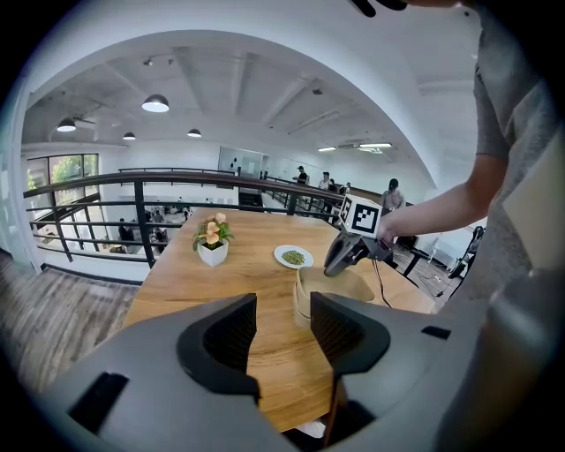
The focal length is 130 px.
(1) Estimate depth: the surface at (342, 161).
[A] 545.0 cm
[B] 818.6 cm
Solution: A
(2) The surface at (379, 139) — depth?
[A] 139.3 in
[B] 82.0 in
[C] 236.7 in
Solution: A
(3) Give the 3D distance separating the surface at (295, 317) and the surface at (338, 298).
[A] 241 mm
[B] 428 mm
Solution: A
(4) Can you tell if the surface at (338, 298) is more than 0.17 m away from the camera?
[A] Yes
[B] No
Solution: B
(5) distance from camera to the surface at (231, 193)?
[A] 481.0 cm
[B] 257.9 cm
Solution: A
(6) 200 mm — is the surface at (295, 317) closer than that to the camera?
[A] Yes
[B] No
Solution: B
